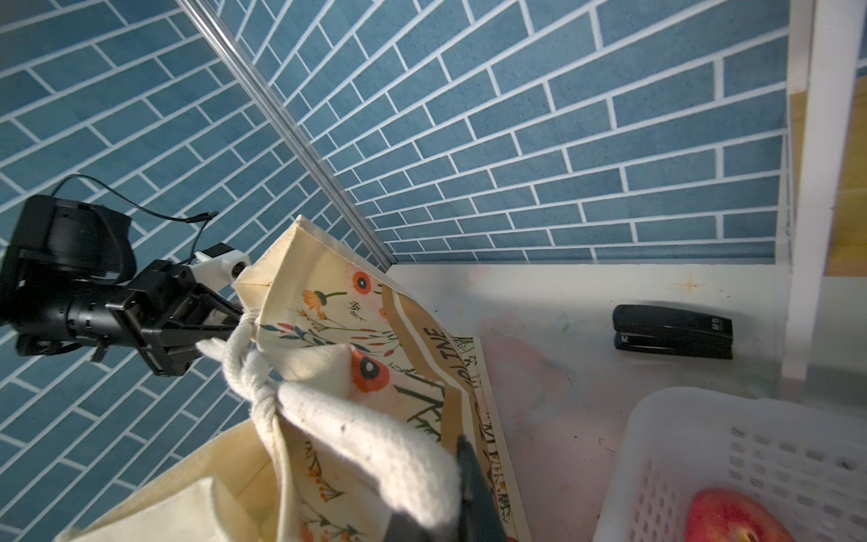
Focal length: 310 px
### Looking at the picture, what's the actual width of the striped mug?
I'd need a view that shows the striped mug, and this one doesn't.

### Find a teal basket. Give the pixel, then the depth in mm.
I can't tell, because I don't see any teal basket.

